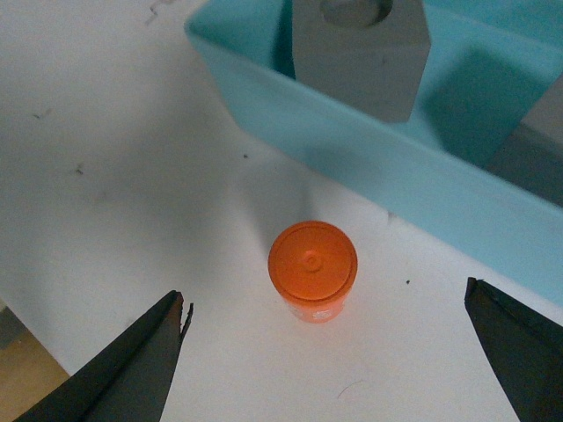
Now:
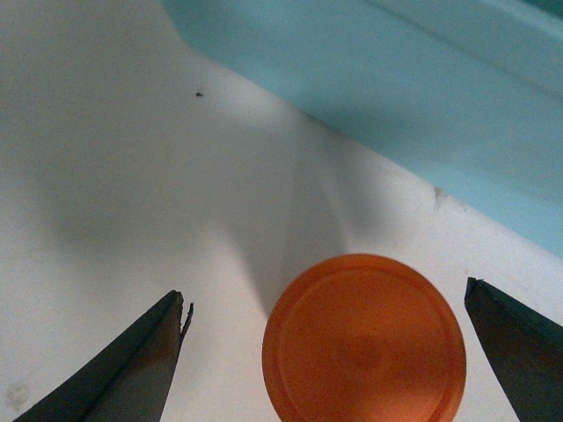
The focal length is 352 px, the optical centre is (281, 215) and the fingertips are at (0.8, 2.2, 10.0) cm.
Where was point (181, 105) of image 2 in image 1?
[234, 163]
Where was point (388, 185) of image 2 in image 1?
[358, 209]
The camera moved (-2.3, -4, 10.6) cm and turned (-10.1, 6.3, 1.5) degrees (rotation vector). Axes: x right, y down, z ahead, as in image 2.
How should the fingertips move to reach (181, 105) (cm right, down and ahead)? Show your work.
Match in image 1: (234, 163)
Lens distortion: small
Without the rotation = (234, 163) rotated by (10.1, -6.3, -1.5) degrees = (188, 97)
Disparity in y = 97 - 105 = -8 px, too small to triangulate
Depth by eye ≈ 18.1 cm
Right of the camera = (x - centre x) · depth / focal length = (181 - 281) · 18.1 / 352 = -5.1 cm
Down from the camera = (y - centre y) · depth / focal length = (105 - 215) · 18.1 / 352 = -5.7 cm
Offset = (right, down, depth) - fingertips = (-5.1, -5.7, 18.1) - (0.8, 2.2, 10.0) = (-5.9, -7.9, 8.1) cm
If I closed now, would that point be between the fingertips? no
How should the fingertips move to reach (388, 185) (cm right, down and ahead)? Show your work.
Match in image 1: (358, 209)
Lens distortion: small
Without the rotation = (358, 209) rotated by (10.1, -6.3, -1.5) degrees = (318, 145)
Disparity in x = 318 - 388 = -70 px
Pixels from centre = 318 - 281 = 37 px
Depth = (focal length · move right - pixels from centre · move ahead) / disparity = (352 · (-2.3) - 37 · 10.6) / (-70) = (-809.6 - 392.2) / (-70) = -1201.8 / (-70) = 17.2 cm
Right of the camera = (x - centre x) · depth / focal length = (388 - 281) · 17.2 / 352 = 5.2 cm
Down from the camera = (y - centre y) · depth / focal length = (185 - 215) · 17.2 / 352 = -1.5 cm
Offset = (right, down, depth) - fingertips = (5.2, -1.5, 17.2) - (0.8, 2.2, 10.0) = (4.4, -3.7, 7.2) cm
If I closed now, would that point be between the fingertips? no
